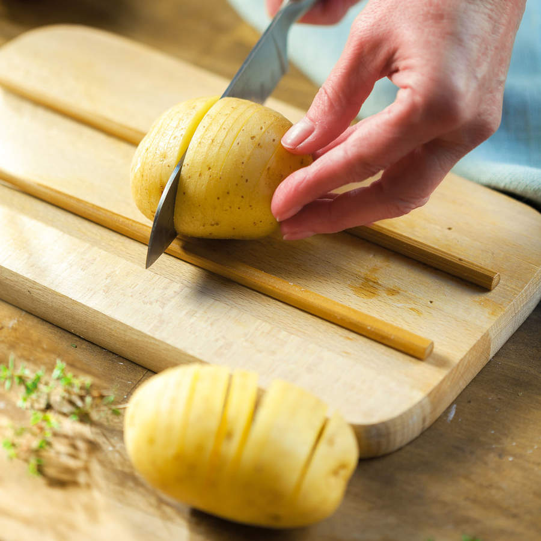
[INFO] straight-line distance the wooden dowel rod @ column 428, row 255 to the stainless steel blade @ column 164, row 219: 0.127 meters
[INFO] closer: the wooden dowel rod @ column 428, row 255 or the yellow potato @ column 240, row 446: the yellow potato
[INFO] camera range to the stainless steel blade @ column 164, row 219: 0.463 meters
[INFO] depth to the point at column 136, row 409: 0.382 meters
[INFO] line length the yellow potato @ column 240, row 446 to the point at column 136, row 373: 0.099 meters
